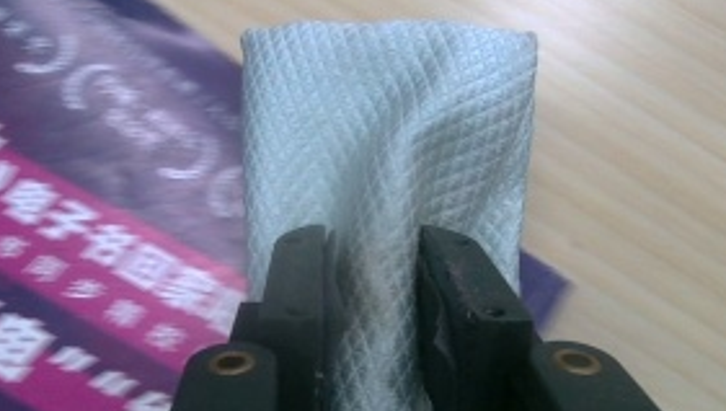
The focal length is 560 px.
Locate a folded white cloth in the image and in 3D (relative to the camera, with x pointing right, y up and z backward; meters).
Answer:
[388,120], at (0.005, 0.016, -0.108)

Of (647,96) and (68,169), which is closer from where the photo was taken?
(68,169)

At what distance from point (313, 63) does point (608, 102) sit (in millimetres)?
95

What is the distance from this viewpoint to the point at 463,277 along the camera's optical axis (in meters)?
0.083

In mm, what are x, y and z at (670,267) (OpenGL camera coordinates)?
(78, -16, -149)

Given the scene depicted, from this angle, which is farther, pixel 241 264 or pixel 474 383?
pixel 241 264

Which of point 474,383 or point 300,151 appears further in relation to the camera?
point 300,151

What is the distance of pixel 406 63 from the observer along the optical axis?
118 millimetres

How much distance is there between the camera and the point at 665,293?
145 mm

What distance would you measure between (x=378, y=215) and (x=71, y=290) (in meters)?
0.074

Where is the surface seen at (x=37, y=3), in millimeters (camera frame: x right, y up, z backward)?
(-92, 57, -154)

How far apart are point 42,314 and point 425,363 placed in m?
0.085

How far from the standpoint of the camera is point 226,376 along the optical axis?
6.4 centimetres

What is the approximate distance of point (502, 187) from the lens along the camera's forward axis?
120 mm

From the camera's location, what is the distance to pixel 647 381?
13.3 centimetres

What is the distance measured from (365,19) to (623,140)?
0.082 m

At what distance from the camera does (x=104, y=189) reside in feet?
0.435

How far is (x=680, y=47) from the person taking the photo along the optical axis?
7.28 inches
